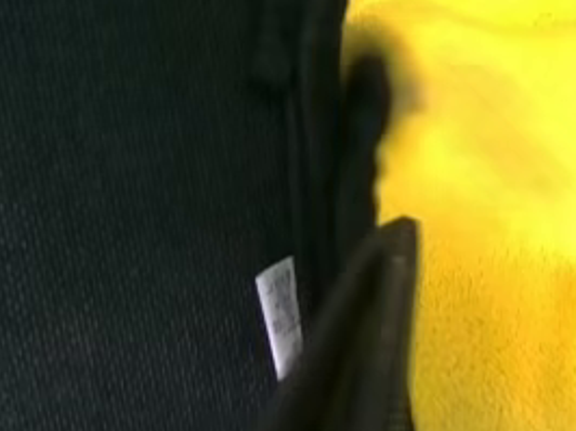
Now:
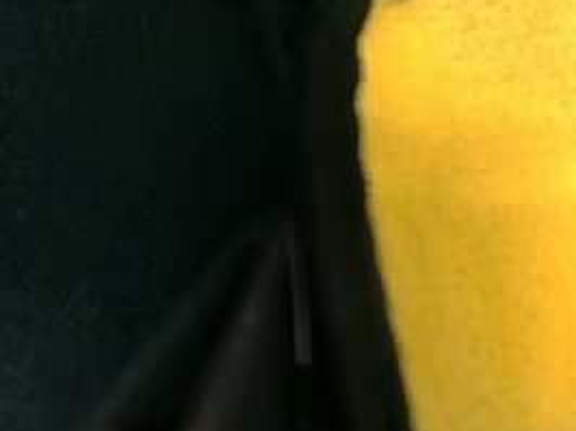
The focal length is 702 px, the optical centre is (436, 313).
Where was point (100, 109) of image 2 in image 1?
[189, 195]
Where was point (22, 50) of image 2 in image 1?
[137, 156]
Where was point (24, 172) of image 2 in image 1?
[136, 242]
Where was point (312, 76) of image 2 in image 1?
[342, 167]
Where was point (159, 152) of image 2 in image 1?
[230, 225]
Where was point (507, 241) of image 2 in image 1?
[492, 286]
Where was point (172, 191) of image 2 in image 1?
[239, 253]
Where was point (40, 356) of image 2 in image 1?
[144, 375]
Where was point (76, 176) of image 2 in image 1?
[172, 244]
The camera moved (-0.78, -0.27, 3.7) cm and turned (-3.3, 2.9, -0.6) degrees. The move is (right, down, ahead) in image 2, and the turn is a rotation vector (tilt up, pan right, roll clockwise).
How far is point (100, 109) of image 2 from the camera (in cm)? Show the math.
Match in image 1: (189, 195)
Lens distortion: small
Corrected for the turn = (189, 195) rotated by (3.3, -2.9, 0.6) degrees = (147, 147)
Parallax in x = 147 - 100 = 47 px
Pixels from centre = 147 - 436 = -289 px
Depth = (focal length * move right - pixels from centre * move ahead) / parallax = (702 * (-0.78) - (-289) * 3.7) / 47 = (-547.56 - (-1069.3)) / 47 = 521.74 / 47 = 11.1 cm
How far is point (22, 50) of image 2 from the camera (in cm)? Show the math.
Match in image 1: (137, 156)
Lens distortion: small
Corrected for the turn = (137, 156) rotated by (3.3, -2.9, 0.6) degrees = (91, 105)
Parallax in x = 91 - 22 = 69 px
Pixels from centre = 91 - 436 = -345 px
Depth = (focal length * move right - pixels from centre * move ahead) / parallax = (702 * (-0.78) - (-345) * 3.7) / 69 = (-547.56 - (-1276.5)) / 69 = 728.94 / 69 = 10.6 cm
